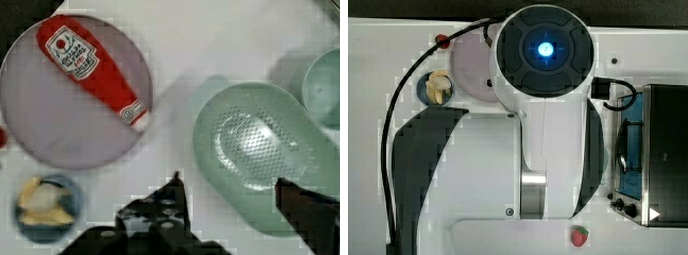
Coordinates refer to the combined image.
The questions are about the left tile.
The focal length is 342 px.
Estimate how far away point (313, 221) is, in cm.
14.4
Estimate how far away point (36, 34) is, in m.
0.545
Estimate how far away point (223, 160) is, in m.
0.550
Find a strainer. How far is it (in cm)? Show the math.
Position in the image: (265, 150)
Endpoints: (221, 195), (309, 117)
Size in the image = √((309 − 221)² + (195 − 117)²) = 118 px
Real size ≈ 17.7 cm
Depth = focal length × real size ÷ size in the image = 342 × 17.7 ÷ 118 = 51.3 cm
